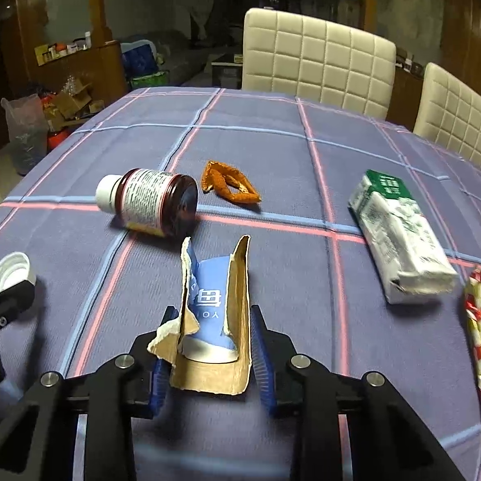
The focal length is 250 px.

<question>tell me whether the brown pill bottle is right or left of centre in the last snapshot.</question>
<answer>left</answer>
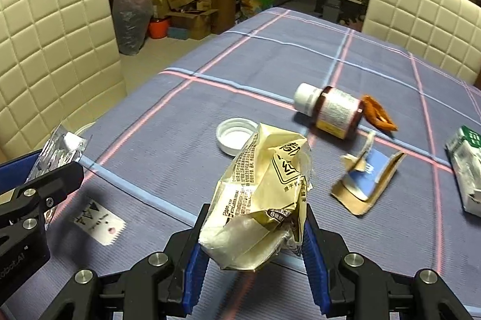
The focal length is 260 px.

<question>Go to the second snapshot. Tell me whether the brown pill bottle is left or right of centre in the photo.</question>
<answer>right</answer>
